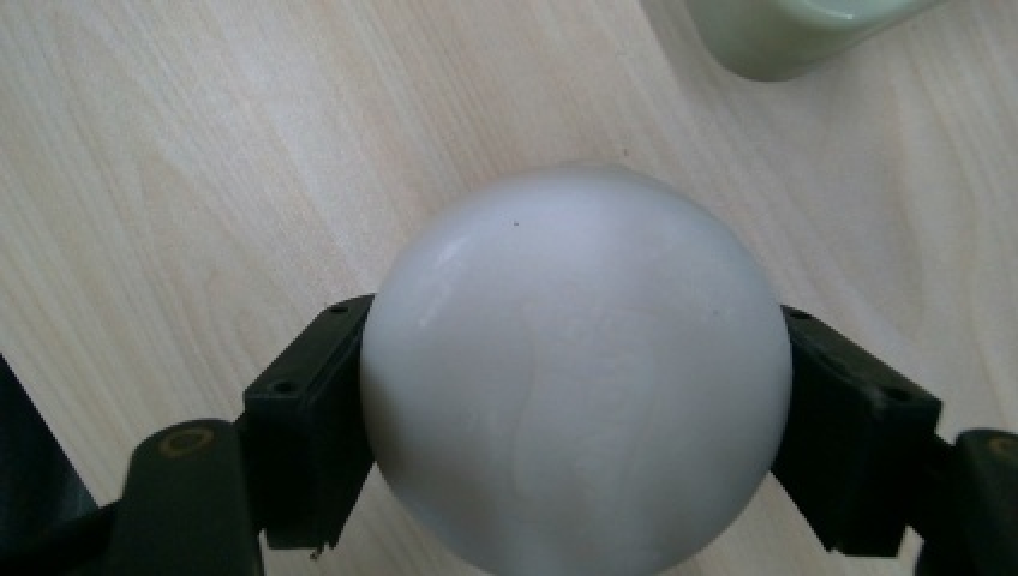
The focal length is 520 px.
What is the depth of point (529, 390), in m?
0.067
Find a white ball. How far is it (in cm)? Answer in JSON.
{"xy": [577, 361], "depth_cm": 6.6}
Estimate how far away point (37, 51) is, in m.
0.142
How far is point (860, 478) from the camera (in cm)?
6.6
